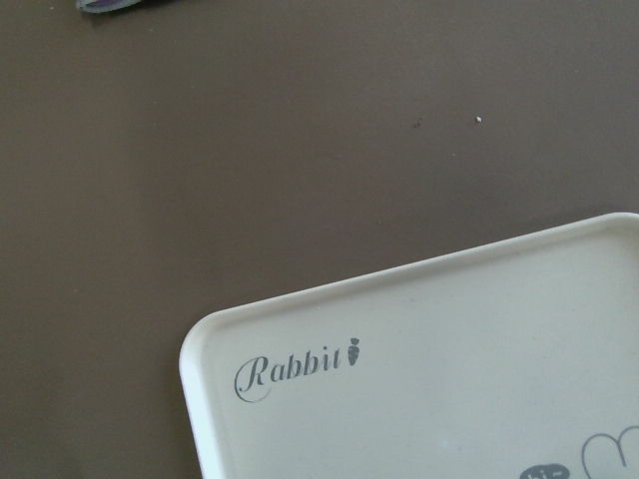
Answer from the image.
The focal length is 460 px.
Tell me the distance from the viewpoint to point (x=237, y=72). Roughly 0.319 metres from the viewpoint.
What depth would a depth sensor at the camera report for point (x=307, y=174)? Approximately 0.306 metres.
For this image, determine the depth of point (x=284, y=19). I'd estimate 0.315 metres.
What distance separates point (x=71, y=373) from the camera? It's about 0.327 metres away.
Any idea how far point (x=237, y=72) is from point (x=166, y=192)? My estimate is 0.097 metres.
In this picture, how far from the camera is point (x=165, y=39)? Roughly 0.329 metres.
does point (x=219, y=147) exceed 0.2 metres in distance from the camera Yes
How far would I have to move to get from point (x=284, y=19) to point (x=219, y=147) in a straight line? The distance is about 0.098 metres.
